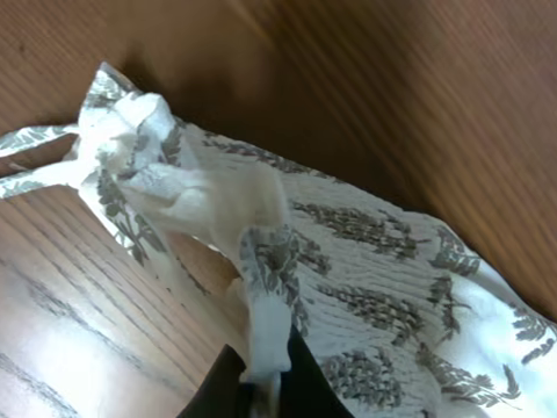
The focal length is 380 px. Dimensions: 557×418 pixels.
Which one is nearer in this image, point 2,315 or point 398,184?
point 2,315

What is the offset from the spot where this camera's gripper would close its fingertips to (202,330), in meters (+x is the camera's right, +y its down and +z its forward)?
(-0.040, 0.040, 0.132)

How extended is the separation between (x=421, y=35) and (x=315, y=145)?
0.358 feet

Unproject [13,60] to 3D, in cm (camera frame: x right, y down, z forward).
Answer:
(-14.2, -8.0, 19.3)

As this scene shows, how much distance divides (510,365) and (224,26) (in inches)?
11.94

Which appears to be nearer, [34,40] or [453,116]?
[34,40]

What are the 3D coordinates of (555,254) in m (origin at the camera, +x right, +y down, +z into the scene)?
(0.213, 0.035, 0.300)

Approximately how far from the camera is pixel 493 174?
28.1 cm

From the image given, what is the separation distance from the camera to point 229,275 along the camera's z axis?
0.221 meters

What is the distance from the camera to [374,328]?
9.43 inches

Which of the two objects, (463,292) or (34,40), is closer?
(34,40)

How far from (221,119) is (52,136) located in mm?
93

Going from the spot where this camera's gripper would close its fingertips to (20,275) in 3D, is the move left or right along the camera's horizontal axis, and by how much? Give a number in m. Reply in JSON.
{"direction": "left", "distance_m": 0.136}

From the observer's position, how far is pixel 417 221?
25.4cm

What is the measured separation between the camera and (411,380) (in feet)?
0.824

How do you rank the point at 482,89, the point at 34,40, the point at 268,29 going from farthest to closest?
the point at 482,89 → the point at 268,29 → the point at 34,40

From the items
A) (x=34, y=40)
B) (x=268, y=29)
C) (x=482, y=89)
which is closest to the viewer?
(x=34, y=40)

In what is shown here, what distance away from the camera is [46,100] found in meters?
0.198

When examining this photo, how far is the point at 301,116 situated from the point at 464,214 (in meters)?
0.139

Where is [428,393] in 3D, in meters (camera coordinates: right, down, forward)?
(0.101, 0.124, 0.257)

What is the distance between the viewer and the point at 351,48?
0.809ft

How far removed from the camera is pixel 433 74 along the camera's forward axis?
26.4 centimetres

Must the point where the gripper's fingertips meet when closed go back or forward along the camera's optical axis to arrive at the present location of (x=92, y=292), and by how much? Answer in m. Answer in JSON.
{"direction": "forward", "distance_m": 0.114}

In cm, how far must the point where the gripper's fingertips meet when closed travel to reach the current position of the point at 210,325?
14.2

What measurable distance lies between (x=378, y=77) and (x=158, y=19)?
0.469ft

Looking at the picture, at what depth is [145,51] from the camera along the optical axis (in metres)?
0.212

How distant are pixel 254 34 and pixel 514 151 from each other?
20.7 centimetres
